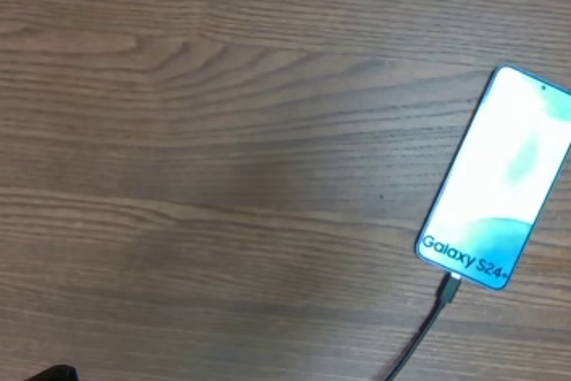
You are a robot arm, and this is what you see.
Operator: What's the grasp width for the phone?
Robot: Approximately 7.5 cm.
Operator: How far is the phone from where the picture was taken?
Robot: Approximately 38.9 cm.
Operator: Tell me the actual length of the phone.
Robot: Approximately 15.7 cm.
